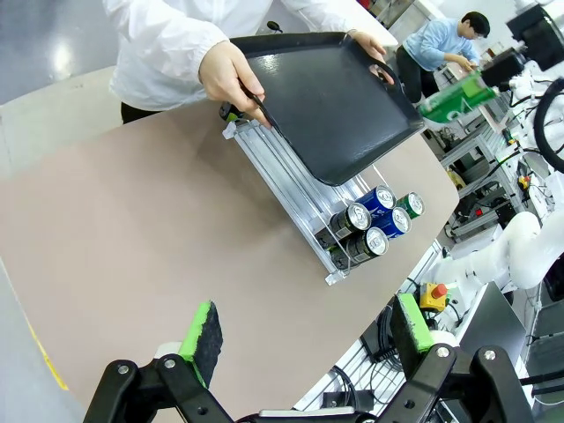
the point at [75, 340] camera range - 1.2 feet
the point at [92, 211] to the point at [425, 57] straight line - 7.9 feet
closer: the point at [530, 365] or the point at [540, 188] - the point at [540, 188]
